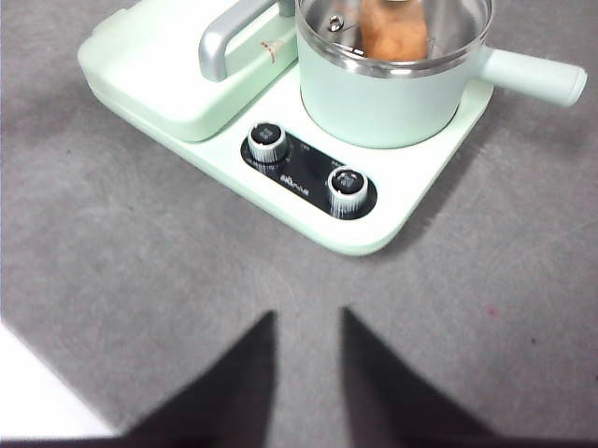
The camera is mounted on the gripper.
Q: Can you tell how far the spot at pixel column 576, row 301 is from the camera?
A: 359 mm
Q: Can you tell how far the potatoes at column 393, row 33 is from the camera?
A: 335 mm
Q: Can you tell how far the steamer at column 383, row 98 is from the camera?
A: 325 mm
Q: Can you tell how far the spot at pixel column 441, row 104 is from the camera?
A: 346 mm
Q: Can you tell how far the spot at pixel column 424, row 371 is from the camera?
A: 334 mm
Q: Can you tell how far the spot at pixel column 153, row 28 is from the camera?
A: 414 mm
